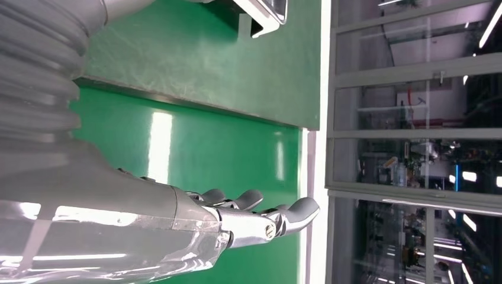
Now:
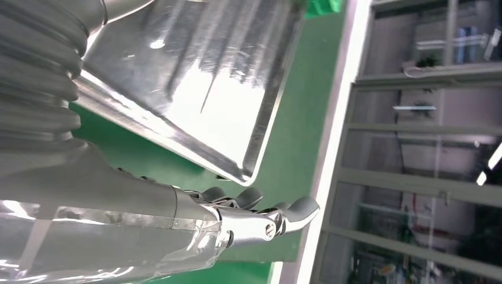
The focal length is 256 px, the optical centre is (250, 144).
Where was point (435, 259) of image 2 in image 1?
[434, 137]
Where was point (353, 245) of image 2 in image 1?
[357, 146]
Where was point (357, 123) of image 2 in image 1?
[344, 26]
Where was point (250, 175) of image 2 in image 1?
[282, 15]
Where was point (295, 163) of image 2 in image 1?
[303, 39]
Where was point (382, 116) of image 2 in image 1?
[368, 15]
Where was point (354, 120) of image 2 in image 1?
[341, 24]
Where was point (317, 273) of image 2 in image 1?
[329, 175]
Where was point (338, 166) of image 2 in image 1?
[333, 74]
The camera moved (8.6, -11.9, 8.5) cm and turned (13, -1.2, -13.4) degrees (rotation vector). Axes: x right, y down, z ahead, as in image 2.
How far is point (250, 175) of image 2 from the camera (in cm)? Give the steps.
In image 1: (282, 15)
Lens distortion: small
With the camera's turn undone = (282, 15) rotated by (-13, 1.2, 13.4) degrees = (305, 91)
Parallax in y = 91 - 175 = -84 px
Pixels from centre = 91 - 144 = -53 px
Depth = (focal length × move down - pixels from centre × move ahead) / parallax = (256 × (-11.9) - (-53) × 8.5) / (-84) = (-3046.4 - (-450.5)) / (-84) = -2595.9 / (-84) = 30.9 cm
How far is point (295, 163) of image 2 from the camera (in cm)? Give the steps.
In image 1: (303, 39)
Lens distortion: small
With the camera's turn undone = (303, 39) rotated by (-13, 1.2, 13.4) degrees = (321, 116)
Parallax in y = 116 - 163 = -47 px
Pixels from centre = 116 - 144 = -28 px
Depth = (focal length × move down - pixels from centre × move ahead) / parallax = (256 × (-11.9) - (-28) × 8.5) / (-47) = (-3046.4 - (-238)) / (-47) = -2808.4 / (-47) = 59.8 cm
